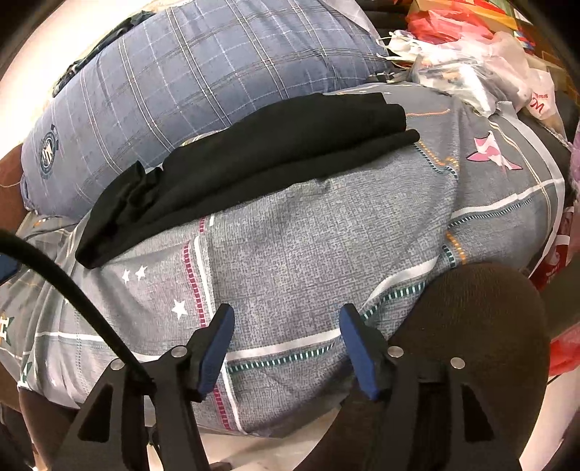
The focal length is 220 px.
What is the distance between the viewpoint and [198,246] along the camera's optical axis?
0.176 meters

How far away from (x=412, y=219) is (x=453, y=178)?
0.165 feet

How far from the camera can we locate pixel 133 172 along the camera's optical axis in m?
0.242

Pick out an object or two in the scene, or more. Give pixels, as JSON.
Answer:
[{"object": "black cable", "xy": [73, 290]}, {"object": "round dark stool", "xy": [479, 344]}]

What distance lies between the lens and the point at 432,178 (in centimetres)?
16.7

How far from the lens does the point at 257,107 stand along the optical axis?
454 mm

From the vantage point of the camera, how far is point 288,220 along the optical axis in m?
0.179

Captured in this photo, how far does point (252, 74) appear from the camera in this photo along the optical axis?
1.305 ft

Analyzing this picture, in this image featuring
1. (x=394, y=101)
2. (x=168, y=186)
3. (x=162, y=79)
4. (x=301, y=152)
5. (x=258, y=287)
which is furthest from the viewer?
(x=162, y=79)

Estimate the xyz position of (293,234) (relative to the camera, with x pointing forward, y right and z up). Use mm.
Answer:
(175, 5, 13)

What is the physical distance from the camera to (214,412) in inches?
5.45

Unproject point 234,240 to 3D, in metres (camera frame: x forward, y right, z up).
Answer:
(0.176, -0.042, 0.008)

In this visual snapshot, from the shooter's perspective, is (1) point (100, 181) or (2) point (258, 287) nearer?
(2) point (258, 287)

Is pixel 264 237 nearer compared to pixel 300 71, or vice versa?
pixel 264 237

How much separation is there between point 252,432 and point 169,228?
0.695 feet

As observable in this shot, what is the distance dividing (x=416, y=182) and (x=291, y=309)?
0.154m

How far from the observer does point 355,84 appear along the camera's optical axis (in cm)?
45.1

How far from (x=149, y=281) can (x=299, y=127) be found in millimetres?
208
